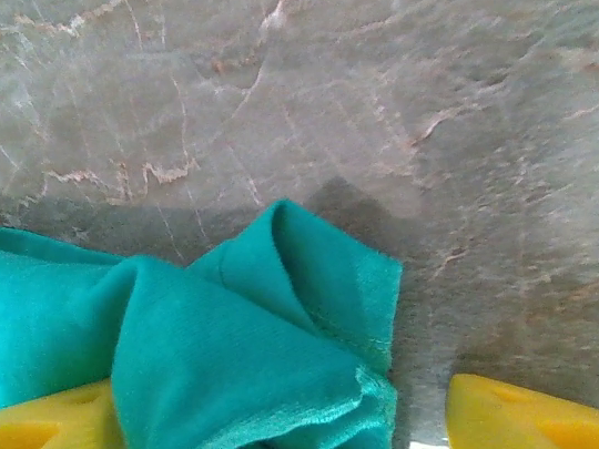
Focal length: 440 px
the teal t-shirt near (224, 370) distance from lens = 6.6 centimetres
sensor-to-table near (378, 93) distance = 8.4 centimetres
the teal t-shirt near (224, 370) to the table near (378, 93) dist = 5.7 centimetres
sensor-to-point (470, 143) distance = 8.0 centimetres
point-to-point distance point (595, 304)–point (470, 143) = 3.7 centimetres
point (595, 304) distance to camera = 7.9 centimetres
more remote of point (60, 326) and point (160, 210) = Point (160, 210)
